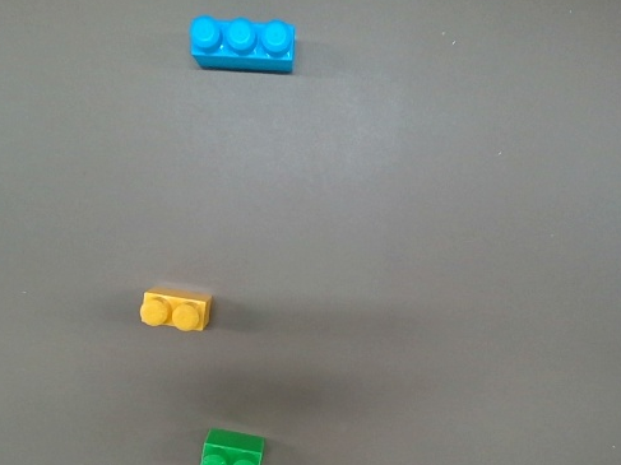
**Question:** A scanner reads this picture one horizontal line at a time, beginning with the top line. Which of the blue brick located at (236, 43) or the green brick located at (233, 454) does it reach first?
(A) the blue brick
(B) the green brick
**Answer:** A

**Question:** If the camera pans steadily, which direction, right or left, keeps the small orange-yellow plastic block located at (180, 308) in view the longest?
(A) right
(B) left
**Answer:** B

